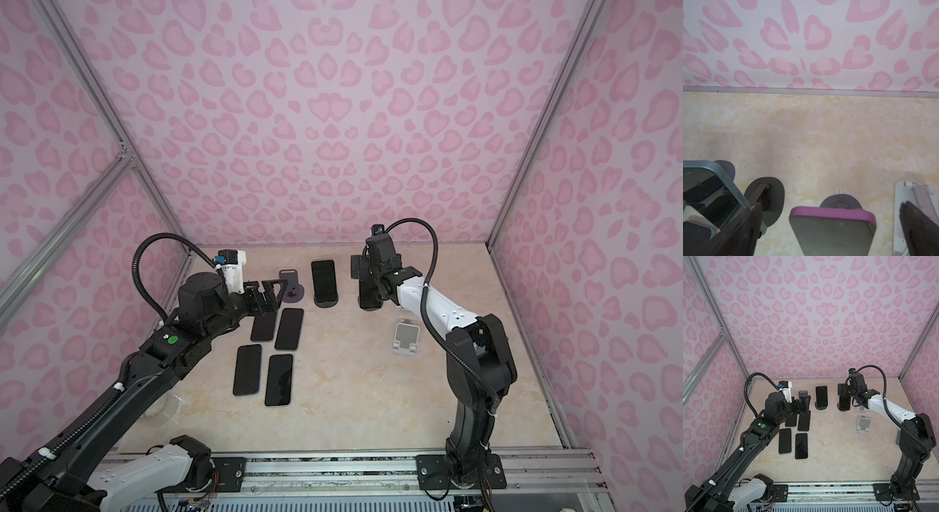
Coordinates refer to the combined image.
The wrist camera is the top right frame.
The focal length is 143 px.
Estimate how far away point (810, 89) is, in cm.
39.2
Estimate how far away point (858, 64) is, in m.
0.33
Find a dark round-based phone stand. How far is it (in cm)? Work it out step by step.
Location: (839, 201)
Endpoints: (823, 200), (858, 201)
Size in the image = sqrt((858 - 823)^2 + (201 - 200)^2) = 35 px
Real size: about 6.3 cm
Distance = focal length * real size / size in the image = 143 * 6.3 / 35 = 25.7 cm
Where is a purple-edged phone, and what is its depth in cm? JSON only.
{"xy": [834, 228], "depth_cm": 11.5}
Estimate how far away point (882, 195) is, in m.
0.26
